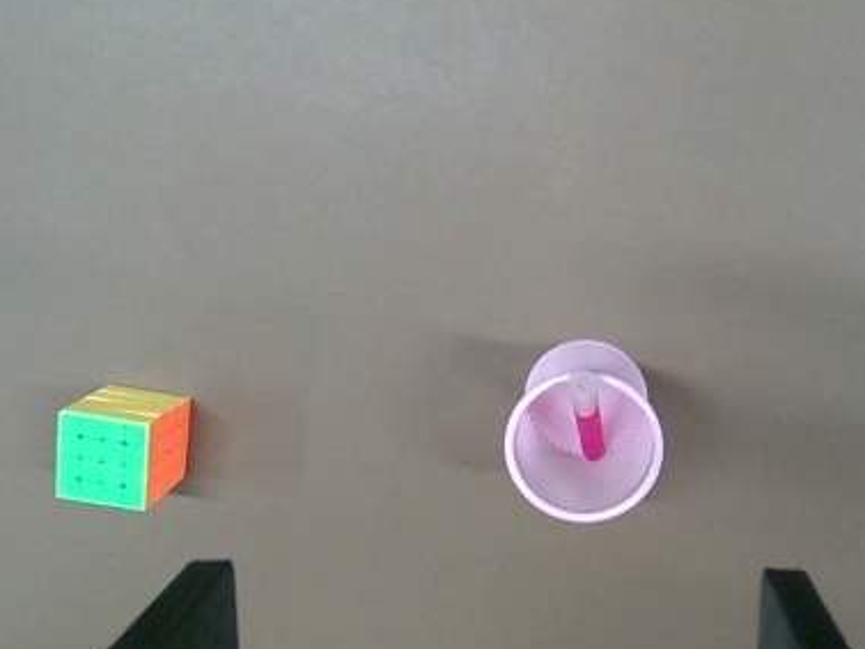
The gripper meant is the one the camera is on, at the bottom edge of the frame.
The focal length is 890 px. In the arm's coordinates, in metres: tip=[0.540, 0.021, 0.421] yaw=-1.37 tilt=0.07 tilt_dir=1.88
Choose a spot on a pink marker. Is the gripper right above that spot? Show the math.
Pink marker: pixel (581, 381)
Where the gripper would land: (585, 319)
Offset right in the image: about 0.001 m
Offset up in the image: about -0.023 m
Image right, in the arm's axes = (cos(yaw), sin(yaw)) = (cos(-1.37), sin(-1.37)) = (0.199, -0.980)
Image up, in the arm's axes = (-sin(yaw), cos(yaw)) = (0.980, 0.199)
Move = offset right * image right + offset up * image up = 0.001 * (0.199, -0.980) + (-0.023) * (0.980, 0.199) = (-0.022, -0.006) m
Goal = tip + move = (0.540, 0.021) + (-0.022, -0.006) = (0.518, 0.015) m
Length of the move = sqrt((-0.022)^2 + (-0.006)^2) = 0.023 m
Lined up (within 0.02 m)? 0.023 >= 0.02, so no
